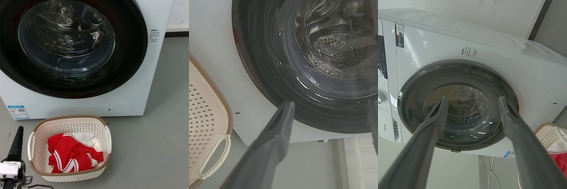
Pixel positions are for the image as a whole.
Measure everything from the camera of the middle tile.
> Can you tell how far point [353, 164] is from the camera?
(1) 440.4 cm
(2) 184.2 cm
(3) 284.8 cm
(2)
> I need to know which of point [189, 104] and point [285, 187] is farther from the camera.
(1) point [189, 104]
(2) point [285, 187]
(2)
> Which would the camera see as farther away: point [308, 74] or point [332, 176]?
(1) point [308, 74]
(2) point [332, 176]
(2)
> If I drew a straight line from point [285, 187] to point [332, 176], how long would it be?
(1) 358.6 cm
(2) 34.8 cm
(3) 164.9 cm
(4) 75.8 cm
(4)
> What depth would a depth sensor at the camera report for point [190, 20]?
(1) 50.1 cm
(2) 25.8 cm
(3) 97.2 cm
(1)
